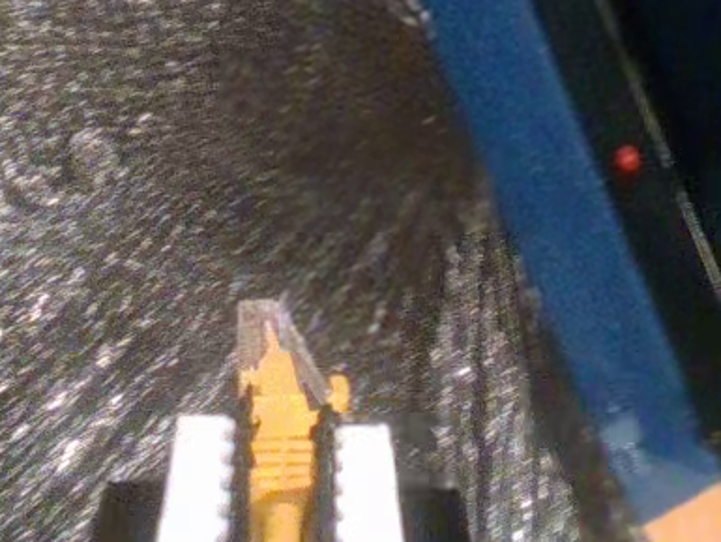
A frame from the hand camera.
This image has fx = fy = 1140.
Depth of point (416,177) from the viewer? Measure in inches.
17.3 in.
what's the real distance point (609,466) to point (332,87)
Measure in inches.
7.1 in.
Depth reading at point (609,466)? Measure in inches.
17.8 in.
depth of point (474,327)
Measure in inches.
17.0 in.
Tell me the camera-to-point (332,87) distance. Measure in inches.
17.0 in.
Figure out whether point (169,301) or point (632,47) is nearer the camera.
Point (169,301).
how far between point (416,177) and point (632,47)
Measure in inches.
4.4 in.
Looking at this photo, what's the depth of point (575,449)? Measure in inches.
17.3 in.
